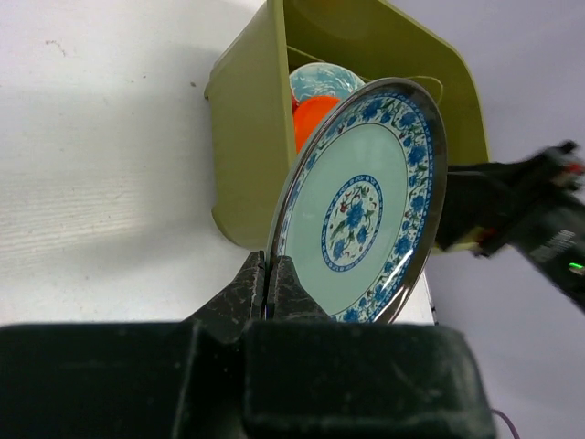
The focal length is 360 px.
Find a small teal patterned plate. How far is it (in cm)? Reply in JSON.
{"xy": [313, 80], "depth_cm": 41.8}
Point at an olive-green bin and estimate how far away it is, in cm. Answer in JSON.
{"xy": [366, 37], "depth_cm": 44.7}
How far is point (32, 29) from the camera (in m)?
0.315
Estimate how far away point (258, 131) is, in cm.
30.6
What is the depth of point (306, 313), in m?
0.086
